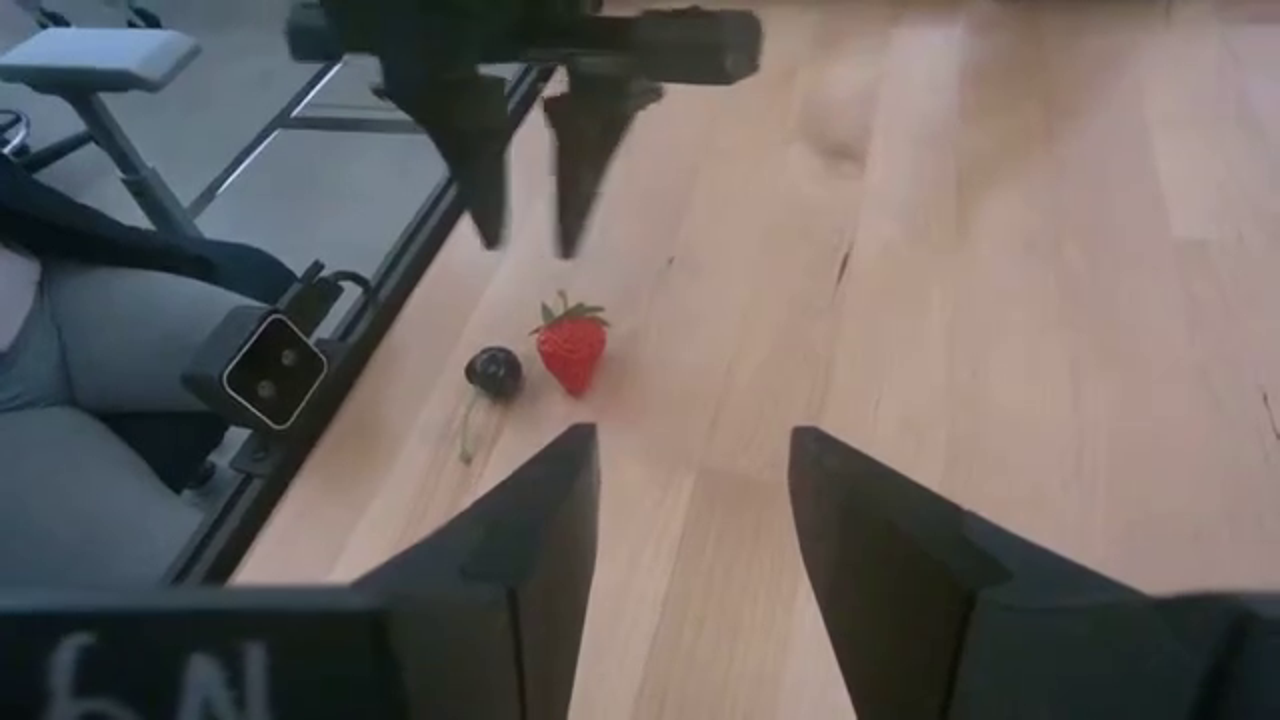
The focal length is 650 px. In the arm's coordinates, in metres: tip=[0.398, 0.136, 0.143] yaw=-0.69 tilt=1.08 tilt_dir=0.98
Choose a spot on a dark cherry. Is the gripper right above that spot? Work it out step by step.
Dark cherry: at (495, 373)
Going straight down, the gripper lands at: (743, 690)
Gap right in the picture ≈ -0.100 m
Gap up in the picture ≈ 0.134 m
Picture right, in the arm's axes = (cos(yaw), sin(yaw)) = (cos(-0.69), sin(-0.69)) = (0.771, -0.637)
Picture up, in the arm's axes = (-sin(yaw), cos(yaw)) = (0.637, 0.771)
Move = gap right × picture right + gap up × picture up = -0.100 × (0.771, -0.637) + 0.134 × (0.637, 0.771) = (0.008, 0.167) m
New position = tip + move = (0.398, 0.136) + (0.008, 0.167) = (0.406, 0.303) m
Length of the move = √(0.008² + 0.167²) = 0.167 m
Lined up (within 0.02 m)? 0.167 ≥ 0.02, so no
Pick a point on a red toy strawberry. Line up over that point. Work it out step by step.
Red toy strawberry: at (571, 331)
Going straight down, the gripper lands at: (743, 690)
Gap right in the picture ≈ -0.062 m
Gap up in the picture ≈ 0.144 m
Picture right, in the arm's axes = (cos(yaw), sin(yaw)) = (cos(-0.69), sin(-0.69)) = (0.771, -0.637)
Picture up, in the arm's axes = (-sin(yaw), cos(yaw)) = (0.637, 0.771)
Move = gap right × picture right + gap up × picture up = -0.062 × (0.771, -0.637) + 0.144 × (0.637, 0.771) = (0.044, 0.151) m
New position = tip + move = (0.398, 0.136) + (0.044, 0.151) = (0.442, 0.287) m
Length of the move = √(0.044² + 0.151²) = 0.157 m
Lined up before moving (within 0.02 m)? 0.157 ≥ 0.02, so no
